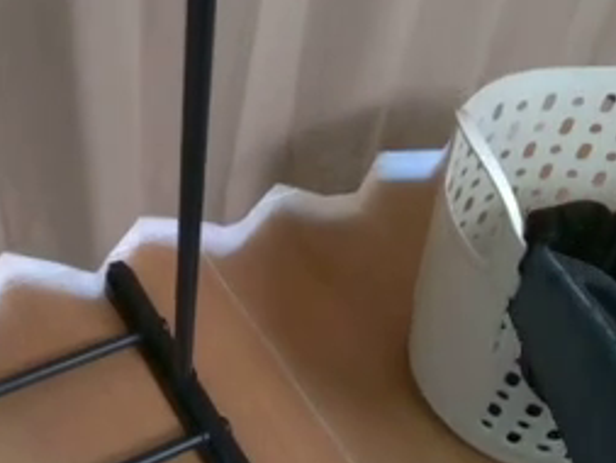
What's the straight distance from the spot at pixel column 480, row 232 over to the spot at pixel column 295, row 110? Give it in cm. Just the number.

36.4

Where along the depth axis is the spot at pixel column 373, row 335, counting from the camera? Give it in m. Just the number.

1.104

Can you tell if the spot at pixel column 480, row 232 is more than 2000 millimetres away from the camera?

No

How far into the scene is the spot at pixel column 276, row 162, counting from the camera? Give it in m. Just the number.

1.166

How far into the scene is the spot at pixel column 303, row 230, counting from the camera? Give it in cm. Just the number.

122.8

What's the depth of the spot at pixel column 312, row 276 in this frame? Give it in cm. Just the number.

116.6

